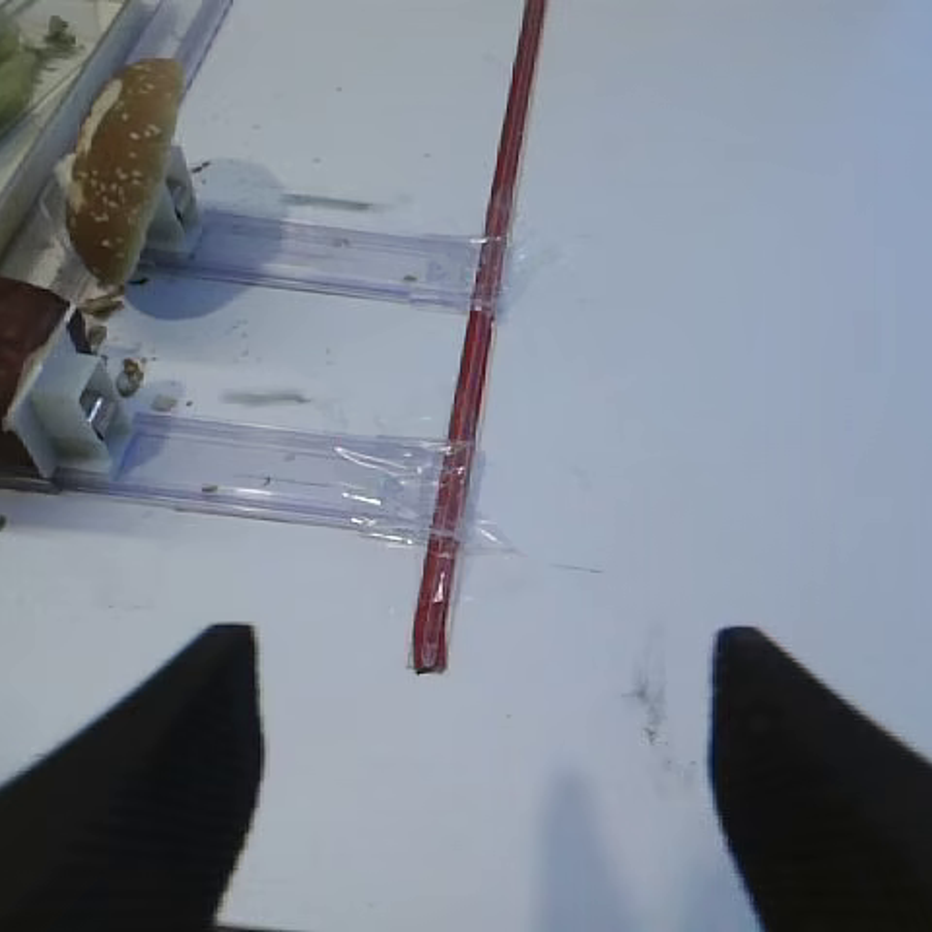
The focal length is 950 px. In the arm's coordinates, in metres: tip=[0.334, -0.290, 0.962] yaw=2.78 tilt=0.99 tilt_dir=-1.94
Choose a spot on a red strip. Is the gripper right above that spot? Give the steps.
Red strip: at (474, 360)
Spot straight below the gripper: (472, 917)
Error right in the picture ~ 0.000 m
Error up in the picture ~ 0.198 m
Picture right, in the arm's axes = (cos(yaw), sin(yaw)) = (cos(2.78), sin(2.78)) = (-0.935, 0.354)
Picture up, in the arm's axes = (-sin(yaw), cos(yaw)) = (-0.354, -0.935)
Move = error right * picture right + error up * picture up = 0.000 * (-0.935, 0.354) + 0.198 * (-0.354, -0.935) = (-0.070, -0.185) m
Target = tip + move = (0.334, -0.290) + (-0.070, -0.185) = (0.264, -0.475) m
Distance to move = sqrt((-0.070)**2 + (-0.185)**2) = 0.198 m
Lined up (within 0.02 m)? 0.198 >= 0.02, so no
